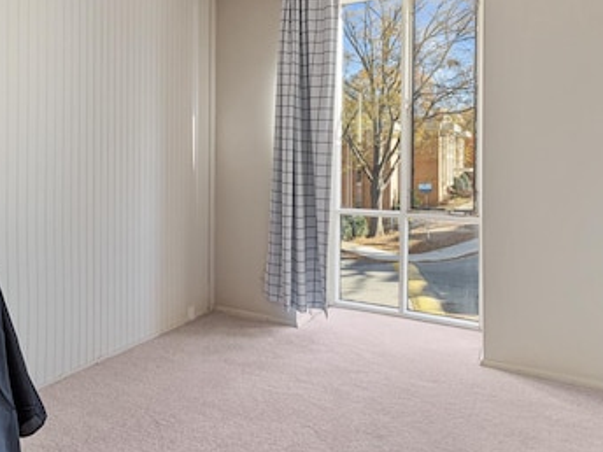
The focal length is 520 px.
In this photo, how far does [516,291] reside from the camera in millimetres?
3155

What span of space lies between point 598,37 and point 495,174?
2.76 ft

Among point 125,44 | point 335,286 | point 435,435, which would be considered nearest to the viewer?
point 435,435

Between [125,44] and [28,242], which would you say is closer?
[28,242]

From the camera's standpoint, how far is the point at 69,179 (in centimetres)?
268

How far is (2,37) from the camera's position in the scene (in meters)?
2.22

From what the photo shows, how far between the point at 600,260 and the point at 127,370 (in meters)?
2.57

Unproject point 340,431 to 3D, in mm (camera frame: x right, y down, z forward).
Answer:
(152, 883, 2439)

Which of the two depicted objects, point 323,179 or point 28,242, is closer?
point 28,242

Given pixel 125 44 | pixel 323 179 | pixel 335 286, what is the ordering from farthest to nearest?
1. pixel 335 286
2. pixel 323 179
3. pixel 125 44

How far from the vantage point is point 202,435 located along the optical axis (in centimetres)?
231

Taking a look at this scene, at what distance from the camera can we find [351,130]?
13.5 feet

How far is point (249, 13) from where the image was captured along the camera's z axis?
12.3 feet

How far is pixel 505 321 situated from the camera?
3.19 m

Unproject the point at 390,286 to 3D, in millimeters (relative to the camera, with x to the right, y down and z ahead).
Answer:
(644, 439, 4197)

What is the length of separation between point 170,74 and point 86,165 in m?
1.00

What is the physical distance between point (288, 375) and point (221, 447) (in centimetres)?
80

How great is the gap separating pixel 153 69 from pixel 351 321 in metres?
2.28

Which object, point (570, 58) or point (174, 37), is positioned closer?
point (570, 58)

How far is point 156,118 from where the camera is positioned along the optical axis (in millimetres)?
3331

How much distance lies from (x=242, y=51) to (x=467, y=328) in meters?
2.55

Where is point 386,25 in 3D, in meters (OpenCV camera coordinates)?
(0.62, -1.52, 3.93)

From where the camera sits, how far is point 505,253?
3140 millimetres
